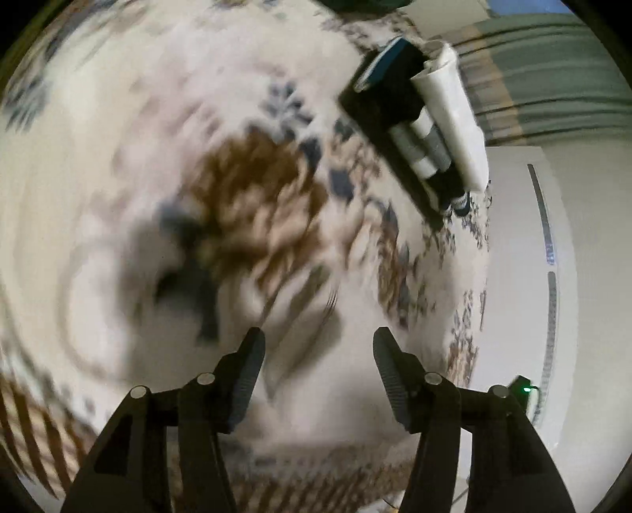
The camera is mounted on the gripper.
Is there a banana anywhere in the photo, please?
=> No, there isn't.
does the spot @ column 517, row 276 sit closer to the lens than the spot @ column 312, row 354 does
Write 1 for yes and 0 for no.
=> 0
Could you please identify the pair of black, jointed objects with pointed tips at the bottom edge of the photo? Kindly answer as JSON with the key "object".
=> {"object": "gripper fingers"}
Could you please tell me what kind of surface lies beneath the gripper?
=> A floral-patterned cloth
